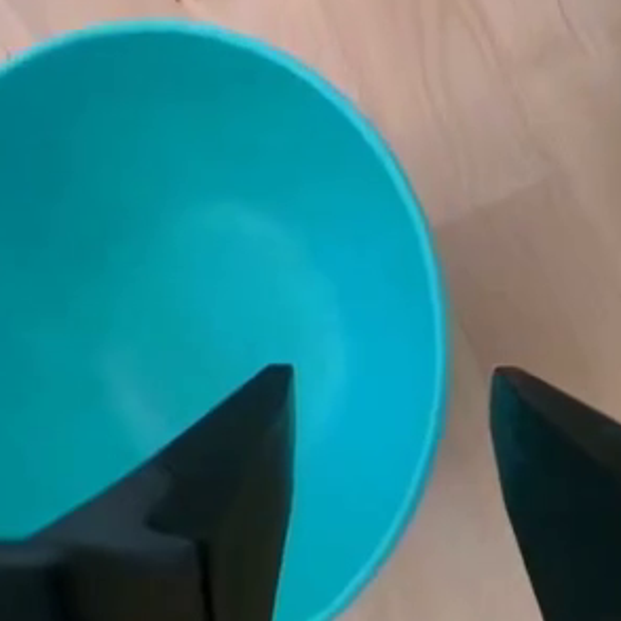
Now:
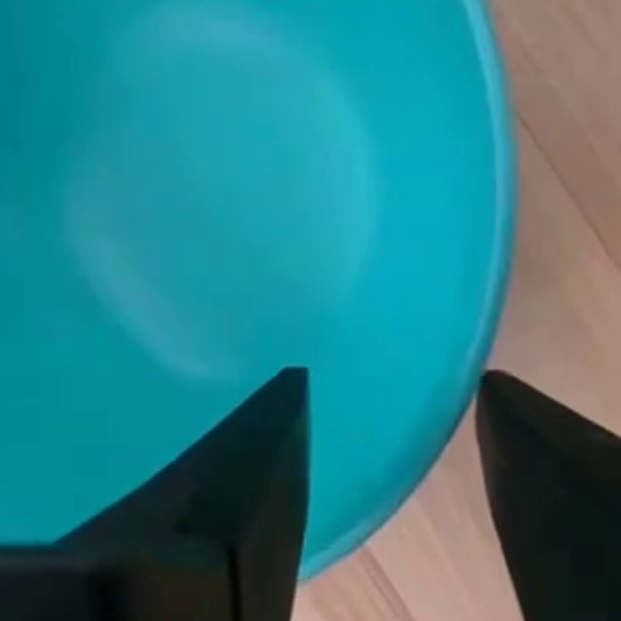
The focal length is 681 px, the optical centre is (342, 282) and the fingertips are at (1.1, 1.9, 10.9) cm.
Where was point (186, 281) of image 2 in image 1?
[189, 405]
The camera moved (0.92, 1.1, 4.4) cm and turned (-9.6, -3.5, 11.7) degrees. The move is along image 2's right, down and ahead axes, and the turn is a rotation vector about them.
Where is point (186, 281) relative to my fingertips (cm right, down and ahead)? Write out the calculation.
Match in image 1: (189, 405)
Lens distortion: small
Corrected for the turn = (189, 405) rotated by (9.6, 3.5, -11.7) degrees = (250, 313)
Shift in x = 250 - 186 = 64 px
Pixels from centre = 250 - 342 = -92 px
Depth = (focal length · move right - pixels from centre · move ahead) / shift = (681 · 0.92 - (-92) · 4.4) / 64 = (626.52 - (-404.8)) / 64 = 1031.32 / 64 = 16.1 cm
Right of the camera = (x - centre x) · depth / focal length = (186 - 342) · 16.1 / 681 = -3.7 cm
Down from the camera = (y - centre y) · depth / focal length = (281 - 282) · 16.1 / 681 = 0.0 cm
From the fingertips = (right, down, depth) - fingertips = (-3.7, 0.0, 16.1) - (1.1, 1.9, 10.9) = (-4.8, -1.9, 5.2) cm
Between the fingers? no
